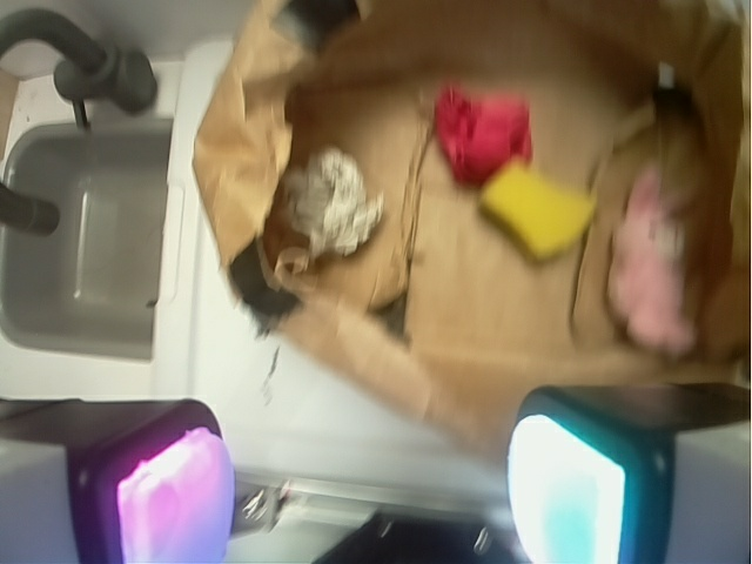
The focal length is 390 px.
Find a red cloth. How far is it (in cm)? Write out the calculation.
Pixel: (484, 132)
Opposite edges: (438, 138), (529, 130)
Span in the image = √((529 - 438)² + (138 - 130)²) = 91 px
Real span ≈ 5.0 cm
Distance = focal length × real span / span in the image = 390 × 5.0 / 91 = 21.4 cm
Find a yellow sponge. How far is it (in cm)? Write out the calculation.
Pixel: (549, 217)
Opposite edges: (484, 188), (581, 236)
Span in the image = √((581 - 484)² + (236 - 188)²) = 108 px
Real span ≈ 5.9 cm
Distance = focal length × real span / span in the image = 390 × 5.9 / 108 = 21.3 cm
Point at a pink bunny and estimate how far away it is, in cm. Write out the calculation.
Pixel: (646, 279)
Opposite edges: (611, 268), (681, 258)
Span in the image = √((681 - 611)² + (268 - 258)²) = 71 px
Real span ≈ 3.6 cm
Distance = focal length × real span / span in the image = 390 × 3.6 / 71 = 19.8 cm
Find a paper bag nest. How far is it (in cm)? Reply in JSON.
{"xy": [437, 317], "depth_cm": 24.1}
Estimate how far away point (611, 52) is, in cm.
22.0
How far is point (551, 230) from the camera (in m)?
0.209
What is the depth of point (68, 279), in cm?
33.8
